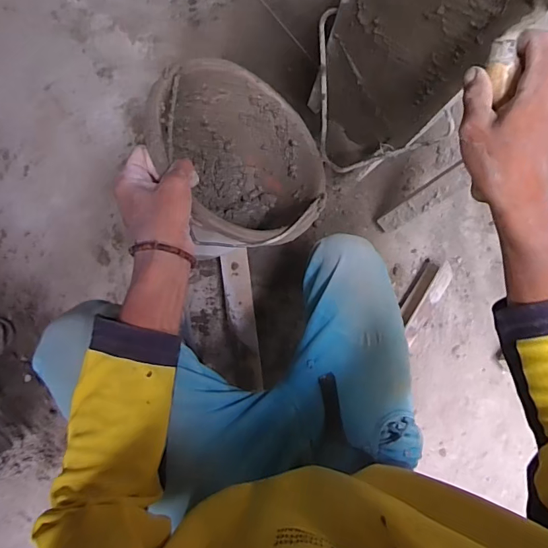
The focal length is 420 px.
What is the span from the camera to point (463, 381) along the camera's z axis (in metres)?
0.897

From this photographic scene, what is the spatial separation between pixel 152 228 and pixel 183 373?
18.4 centimetres

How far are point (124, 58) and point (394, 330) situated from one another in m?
0.766

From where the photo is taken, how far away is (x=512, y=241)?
1.083 ft

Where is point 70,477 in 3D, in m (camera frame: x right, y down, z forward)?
(-0.171, 0.171, 0.353)

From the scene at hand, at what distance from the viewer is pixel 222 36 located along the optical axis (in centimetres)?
91.9

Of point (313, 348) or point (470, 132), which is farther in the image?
point (313, 348)

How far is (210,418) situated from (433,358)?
0.582 metres

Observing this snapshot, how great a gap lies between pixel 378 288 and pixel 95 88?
0.702 m

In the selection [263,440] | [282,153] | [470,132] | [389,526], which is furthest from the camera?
[282,153]

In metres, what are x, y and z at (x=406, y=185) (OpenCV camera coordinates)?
(0.285, -0.190, 0.905)

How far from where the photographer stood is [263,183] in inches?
23.77

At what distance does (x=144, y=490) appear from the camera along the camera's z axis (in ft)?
1.205

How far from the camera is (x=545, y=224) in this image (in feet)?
1.030

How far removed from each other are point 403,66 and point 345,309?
1.081 ft

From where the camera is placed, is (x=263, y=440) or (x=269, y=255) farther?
(x=269, y=255)

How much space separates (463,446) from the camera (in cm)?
89.3

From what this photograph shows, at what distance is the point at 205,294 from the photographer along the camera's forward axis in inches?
34.14

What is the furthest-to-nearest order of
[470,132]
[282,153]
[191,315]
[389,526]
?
1. [191,315]
2. [282,153]
3. [470,132]
4. [389,526]

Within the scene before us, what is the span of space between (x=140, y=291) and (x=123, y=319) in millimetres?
29

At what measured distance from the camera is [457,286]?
90.0 cm

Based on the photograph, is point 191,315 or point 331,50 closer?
point 331,50

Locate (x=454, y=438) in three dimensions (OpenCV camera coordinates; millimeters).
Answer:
(374, 340, 870)
